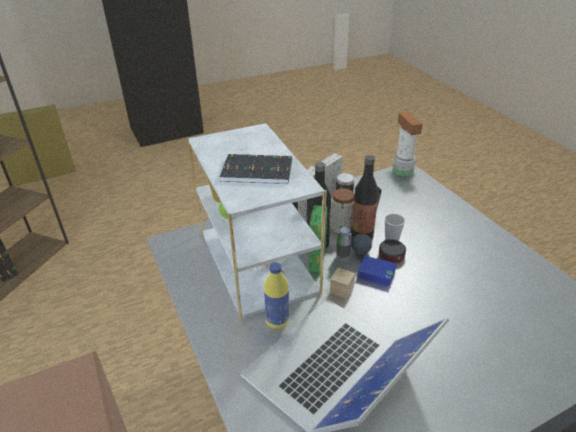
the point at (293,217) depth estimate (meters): 1.42
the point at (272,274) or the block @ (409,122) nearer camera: point at (272,274)
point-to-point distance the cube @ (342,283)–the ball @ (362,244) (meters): 0.19
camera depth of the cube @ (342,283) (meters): 1.39
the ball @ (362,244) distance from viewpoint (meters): 1.53
